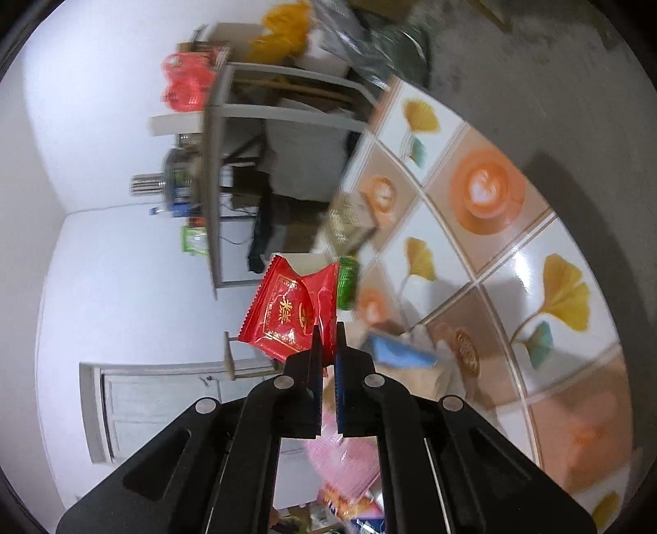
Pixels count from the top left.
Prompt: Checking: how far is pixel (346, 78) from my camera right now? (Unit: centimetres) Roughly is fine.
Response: Approximately 109 cm

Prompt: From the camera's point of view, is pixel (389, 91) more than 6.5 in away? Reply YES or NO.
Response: YES

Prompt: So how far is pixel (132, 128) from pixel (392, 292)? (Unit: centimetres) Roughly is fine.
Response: Approximately 238 cm

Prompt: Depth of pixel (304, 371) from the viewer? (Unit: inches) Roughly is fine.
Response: Approximately 3 in

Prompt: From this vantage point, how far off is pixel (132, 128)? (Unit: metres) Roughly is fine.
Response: Approximately 1.39 m

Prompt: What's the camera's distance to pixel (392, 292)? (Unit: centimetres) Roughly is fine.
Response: Approximately 26 cm

